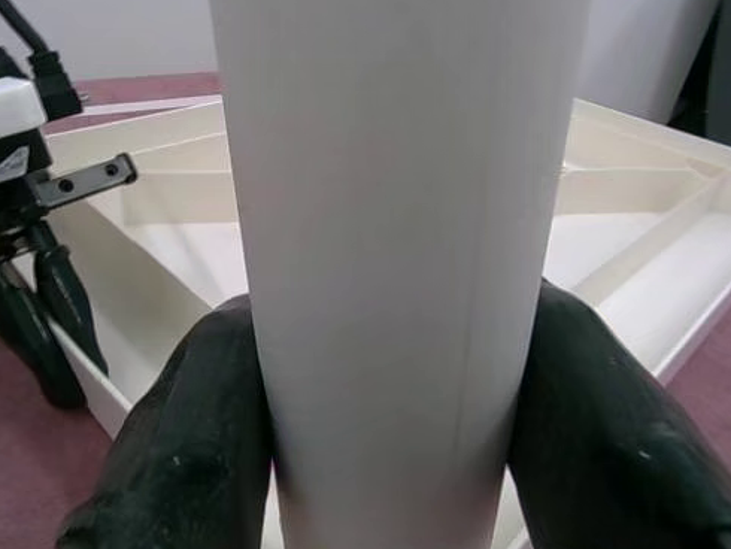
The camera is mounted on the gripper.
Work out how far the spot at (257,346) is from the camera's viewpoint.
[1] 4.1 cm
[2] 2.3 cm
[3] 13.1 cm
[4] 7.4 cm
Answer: [4] 7.4 cm
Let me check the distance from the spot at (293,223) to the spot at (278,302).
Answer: 1.0 cm
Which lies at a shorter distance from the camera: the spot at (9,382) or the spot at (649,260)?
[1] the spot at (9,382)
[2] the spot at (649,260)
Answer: [1] the spot at (9,382)
